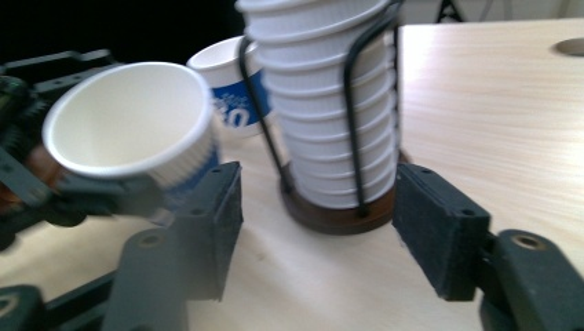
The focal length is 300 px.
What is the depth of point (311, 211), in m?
0.220
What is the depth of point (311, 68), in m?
0.148
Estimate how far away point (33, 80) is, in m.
0.174
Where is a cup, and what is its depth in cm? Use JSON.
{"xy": [128, 127], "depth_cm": 17.6}
